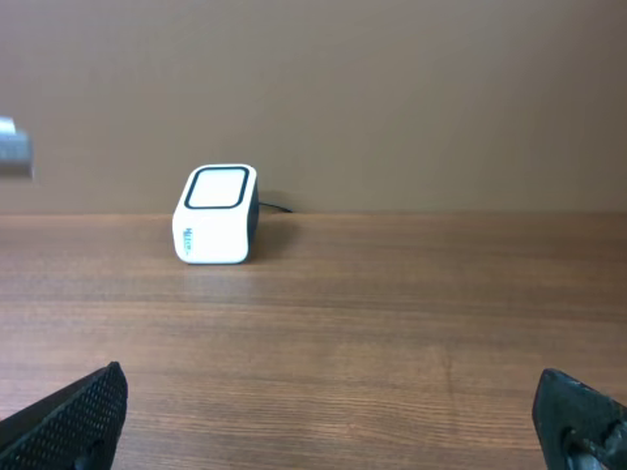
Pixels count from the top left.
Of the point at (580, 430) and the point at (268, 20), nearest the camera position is the point at (580, 430).
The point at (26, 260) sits 55.9 centimetres from the camera.
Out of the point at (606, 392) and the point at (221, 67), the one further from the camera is the point at (221, 67).
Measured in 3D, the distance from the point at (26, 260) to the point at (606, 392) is 65.0 centimetres.
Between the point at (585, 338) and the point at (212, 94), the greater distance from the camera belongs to the point at (212, 94).
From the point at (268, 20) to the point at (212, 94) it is 12.4 centimetres.
